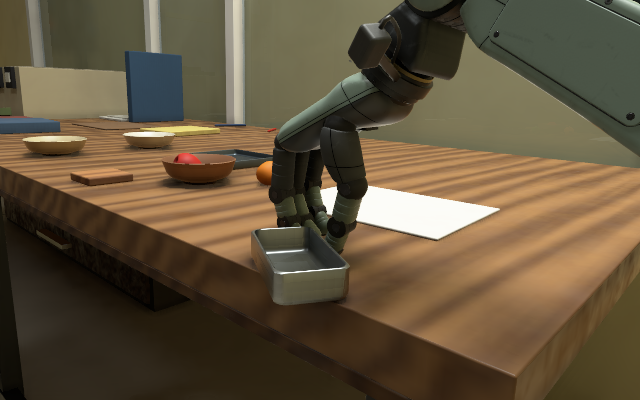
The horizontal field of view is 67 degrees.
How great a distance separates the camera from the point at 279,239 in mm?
472

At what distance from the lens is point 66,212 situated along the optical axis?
73.1 centimetres

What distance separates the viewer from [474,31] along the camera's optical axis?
331 mm

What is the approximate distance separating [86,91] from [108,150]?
48.41 inches

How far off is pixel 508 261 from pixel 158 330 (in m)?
1.655

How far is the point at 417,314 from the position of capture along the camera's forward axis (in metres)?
0.358

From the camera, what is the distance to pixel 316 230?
50.6 centimetres

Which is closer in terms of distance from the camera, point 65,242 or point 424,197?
point 424,197

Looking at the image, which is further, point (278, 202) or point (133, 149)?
point (133, 149)

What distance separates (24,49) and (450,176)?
166.36 inches

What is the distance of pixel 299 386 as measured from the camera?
152.9 cm

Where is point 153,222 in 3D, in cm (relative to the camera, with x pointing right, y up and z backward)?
(-20.0, -2.7, -57.7)

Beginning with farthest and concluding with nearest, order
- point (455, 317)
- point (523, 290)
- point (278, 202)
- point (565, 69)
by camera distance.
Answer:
point (278, 202) > point (523, 290) > point (455, 317) > point (565, 69)

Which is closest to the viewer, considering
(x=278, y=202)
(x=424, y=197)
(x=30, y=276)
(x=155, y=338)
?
(x=278, y=202)

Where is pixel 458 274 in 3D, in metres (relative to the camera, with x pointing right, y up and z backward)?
(0.127, -0.068, -0.440)

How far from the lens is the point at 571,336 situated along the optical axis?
1.226ft

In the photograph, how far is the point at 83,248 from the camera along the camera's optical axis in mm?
2382

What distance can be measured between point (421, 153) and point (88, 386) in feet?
4.064

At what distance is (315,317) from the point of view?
1.284 ft

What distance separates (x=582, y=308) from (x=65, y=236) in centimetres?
264.4

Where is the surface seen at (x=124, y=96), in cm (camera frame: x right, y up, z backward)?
(-95.9, 50.8, -235.6)

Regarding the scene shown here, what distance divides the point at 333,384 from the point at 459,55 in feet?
4.440

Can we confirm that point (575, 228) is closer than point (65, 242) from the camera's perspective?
Yes
